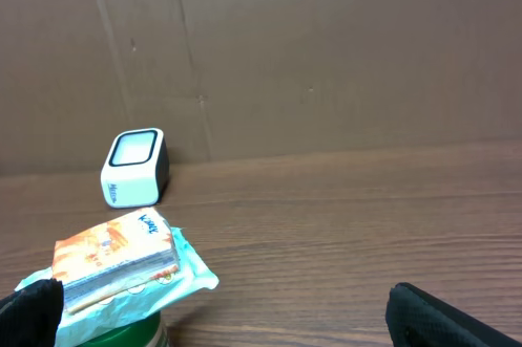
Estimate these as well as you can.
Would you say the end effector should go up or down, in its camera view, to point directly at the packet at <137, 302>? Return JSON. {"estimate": "down"}
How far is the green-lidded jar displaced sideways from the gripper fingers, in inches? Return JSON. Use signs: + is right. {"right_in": -2.3}
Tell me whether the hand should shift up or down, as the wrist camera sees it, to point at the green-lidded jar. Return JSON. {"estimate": "down"}
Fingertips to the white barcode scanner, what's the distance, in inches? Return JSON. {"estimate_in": 17.2}
